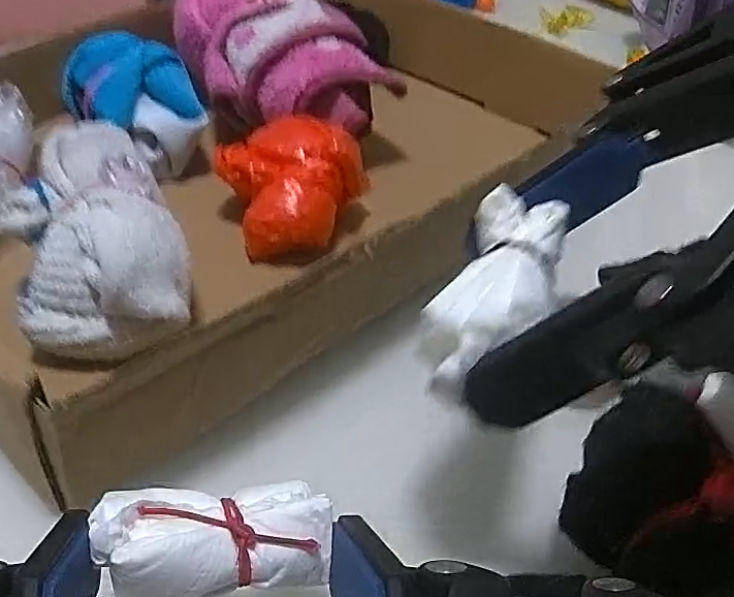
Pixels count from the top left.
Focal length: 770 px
Between the spot at (241, 425) and the spot at (587, 76), the one that comes first in depth is the spot at (241, 425).
The spot at (425, 7) sits deeper in the scene than the spot at (351, 394), by 18.1 centimetres.
The estimated depth of the cardboard box seen at (223, 378) from the camera is 21.1 centimetres.
Depth comparison of the spot at (169, 83) and the spot at (314, 456): the farther is the spot at (169, 83).
Relative to the camera, the spot at (20, 301) sits at a depth of 21.9 centimetres.
The straight-line distance between the spot at (314, 456) and the cardboard box seen at (223, 378) is 3.7 centimetres.
The Euclidean distance from the spot at (587, 76) to the spot at (425, 7) measures 10.6 centimetres.
